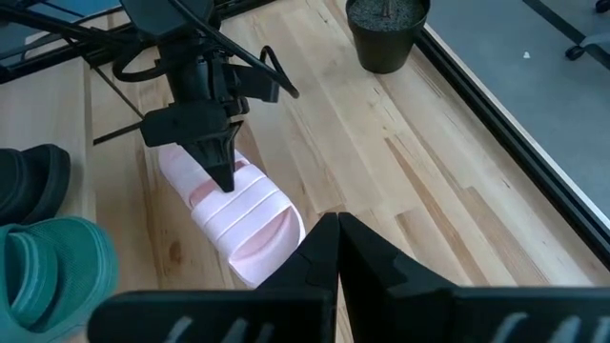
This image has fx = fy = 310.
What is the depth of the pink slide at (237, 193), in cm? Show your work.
Physical size ≈ 9.3 cm
Endpoints: (198, 225), (263, 174)
Apparent size = √((263 − 198)² + (225 − 174)²) = 83 px
Depth = focal length × physical size ÷ apparent size = 310 × 9.3 ÷ 83 = 34.7 cm
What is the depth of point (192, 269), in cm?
41.2
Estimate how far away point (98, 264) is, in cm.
22.7
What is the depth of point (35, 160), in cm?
27.8
